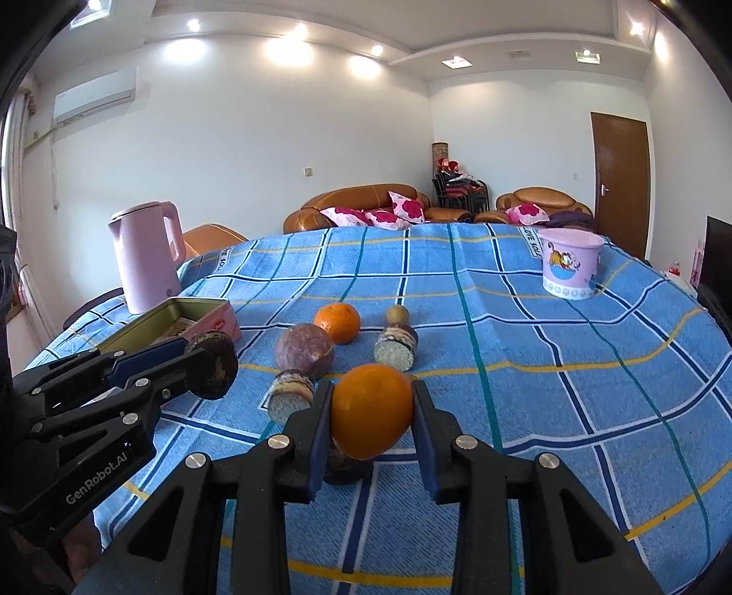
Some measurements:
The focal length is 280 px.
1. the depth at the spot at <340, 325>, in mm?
The depth is 266 millimeters.
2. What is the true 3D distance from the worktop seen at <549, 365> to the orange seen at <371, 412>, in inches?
~7.3 inches
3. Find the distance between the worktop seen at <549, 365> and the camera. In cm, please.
Looks like 20.2 centimeters.
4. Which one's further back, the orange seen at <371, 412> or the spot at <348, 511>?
The spot at <348, 511>.
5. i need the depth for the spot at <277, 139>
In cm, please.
It's about 224.4 centimeters away.
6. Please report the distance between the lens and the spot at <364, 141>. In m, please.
The spot at <364, 141> sits about 2.968 meters away.
